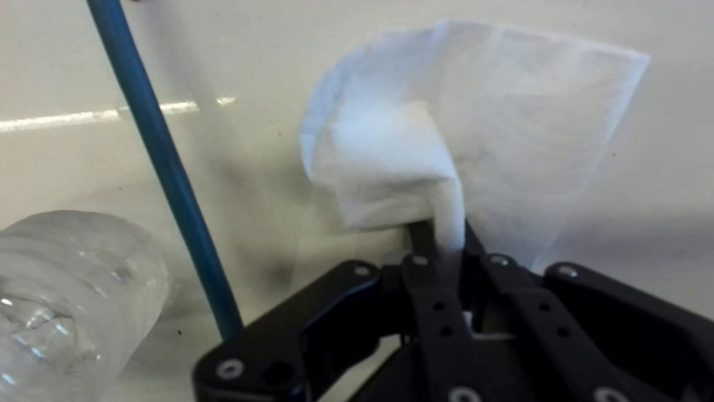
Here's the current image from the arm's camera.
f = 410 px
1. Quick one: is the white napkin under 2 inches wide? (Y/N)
N
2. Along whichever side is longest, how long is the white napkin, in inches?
4.5 inches
